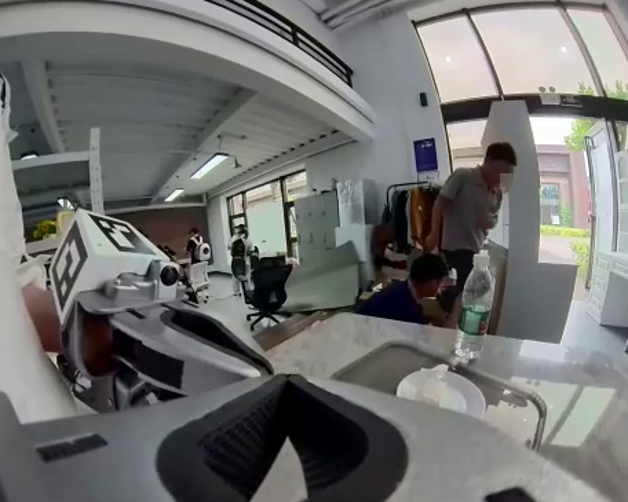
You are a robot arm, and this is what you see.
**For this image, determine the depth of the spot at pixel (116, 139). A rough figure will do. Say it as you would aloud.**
one hundred ninety-five centimetres

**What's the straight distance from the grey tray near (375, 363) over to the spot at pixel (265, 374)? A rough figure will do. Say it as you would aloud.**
thirty-nine centimetres

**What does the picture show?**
A gripper is at a shiny table with a bottle, a tray and a white plate, while people are in the bright, high-ceilinged room behind it.

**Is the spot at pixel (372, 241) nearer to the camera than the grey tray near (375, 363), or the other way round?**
the grey tray near (375, 363)

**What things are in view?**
A clear bottle, a white plate, a tray, a table, a black office chair, hanging clothes, and several people.

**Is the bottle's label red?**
No, it's green.

